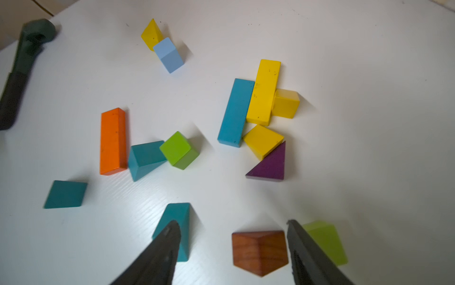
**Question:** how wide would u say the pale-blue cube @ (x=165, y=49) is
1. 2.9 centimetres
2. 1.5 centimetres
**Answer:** 1

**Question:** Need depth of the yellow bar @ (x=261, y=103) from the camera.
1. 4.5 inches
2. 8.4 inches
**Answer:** 2

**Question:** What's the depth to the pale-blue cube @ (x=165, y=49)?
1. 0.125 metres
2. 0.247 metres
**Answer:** 2

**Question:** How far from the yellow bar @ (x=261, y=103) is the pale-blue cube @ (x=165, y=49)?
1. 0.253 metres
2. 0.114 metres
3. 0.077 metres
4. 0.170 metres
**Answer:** 4

